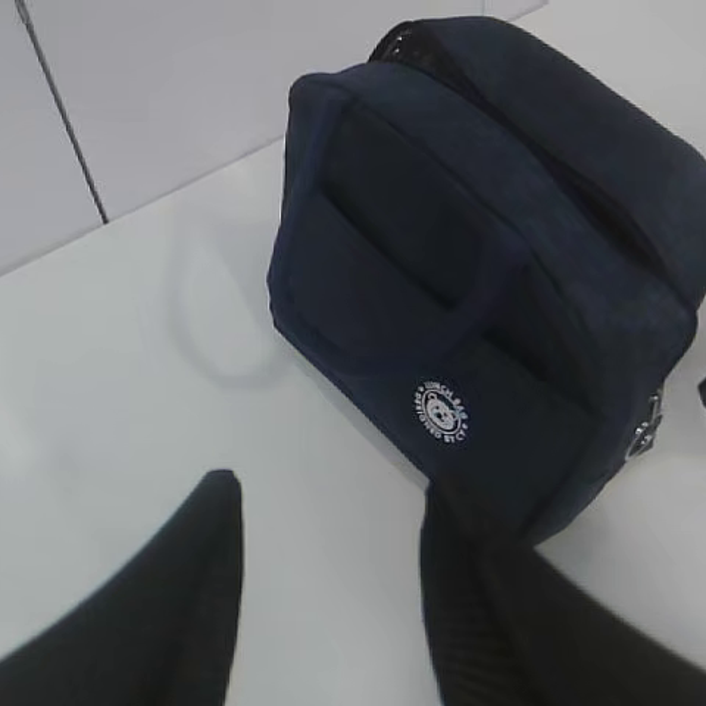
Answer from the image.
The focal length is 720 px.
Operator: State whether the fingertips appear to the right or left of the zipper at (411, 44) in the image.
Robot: left
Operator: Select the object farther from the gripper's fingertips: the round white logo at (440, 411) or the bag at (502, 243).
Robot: round white logo
